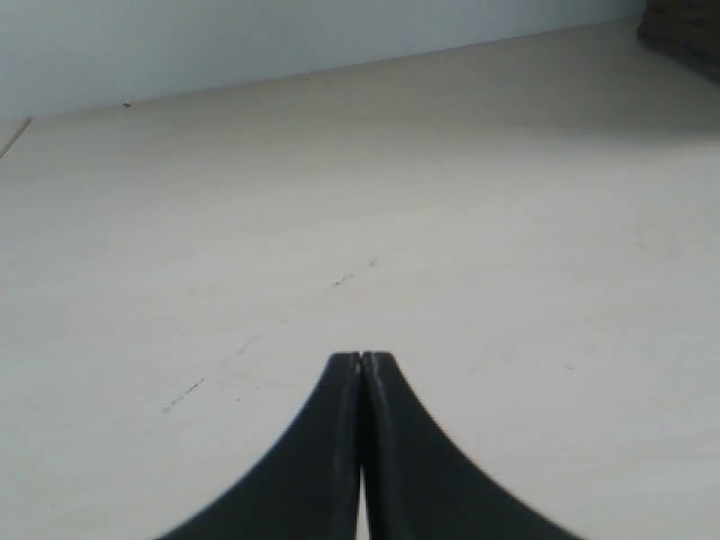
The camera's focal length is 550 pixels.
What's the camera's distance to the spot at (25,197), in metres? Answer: 0.513 m
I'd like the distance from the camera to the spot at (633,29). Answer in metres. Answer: 0.660 m
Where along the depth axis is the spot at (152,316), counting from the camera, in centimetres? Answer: 37.0 cm
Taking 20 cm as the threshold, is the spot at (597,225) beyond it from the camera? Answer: yes
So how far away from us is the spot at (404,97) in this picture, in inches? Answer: 23.2 in
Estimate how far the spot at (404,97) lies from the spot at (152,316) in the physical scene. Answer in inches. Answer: 13.9 in
